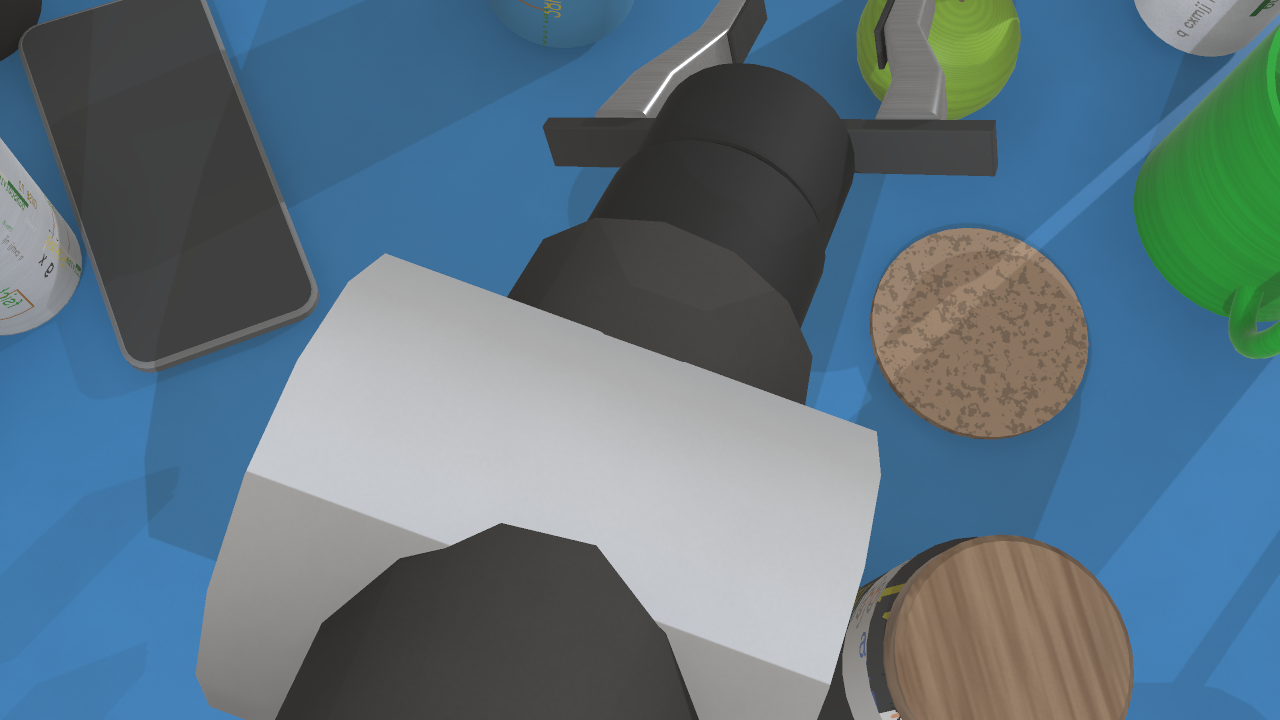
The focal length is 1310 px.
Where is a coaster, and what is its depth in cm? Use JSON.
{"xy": [978, 333], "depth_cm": 51.7}
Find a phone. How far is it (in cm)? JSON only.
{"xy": [167, 179], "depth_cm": 50.0}
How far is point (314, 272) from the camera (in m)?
0.503
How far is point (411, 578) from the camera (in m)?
0.224
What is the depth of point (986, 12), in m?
0.500
